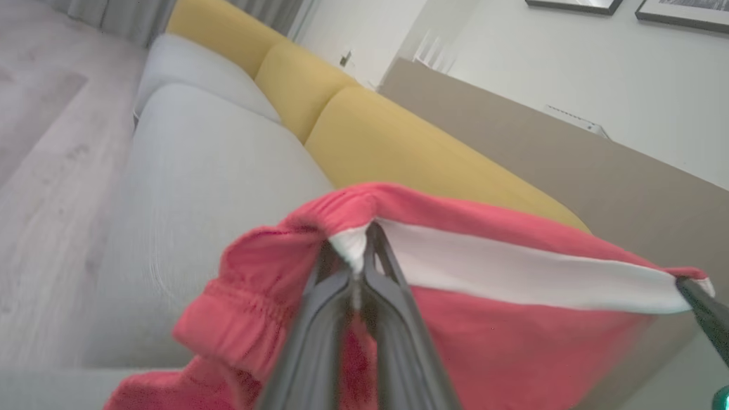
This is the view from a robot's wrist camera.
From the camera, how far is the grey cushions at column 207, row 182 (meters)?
0.668 m, roughly.

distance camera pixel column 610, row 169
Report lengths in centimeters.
Around 87.4 cm.

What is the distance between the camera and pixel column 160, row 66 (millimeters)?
The camera is 1387 mm from pixel column 160, row 66.

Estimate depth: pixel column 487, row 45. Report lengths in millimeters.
1669 mm.

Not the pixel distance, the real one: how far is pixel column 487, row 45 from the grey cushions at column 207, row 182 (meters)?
approx 1.536 m

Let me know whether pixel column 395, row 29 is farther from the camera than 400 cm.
no

